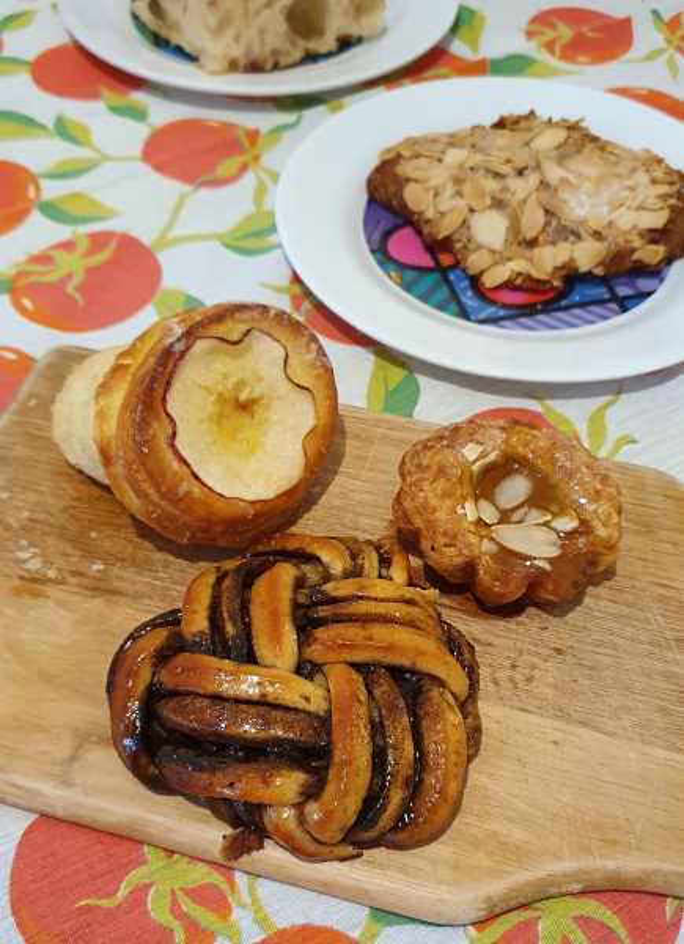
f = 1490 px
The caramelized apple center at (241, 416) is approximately 5.7 centimeters in width.
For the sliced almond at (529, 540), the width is 1.1 centimeters.
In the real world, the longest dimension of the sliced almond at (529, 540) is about 2.3 centimeters.
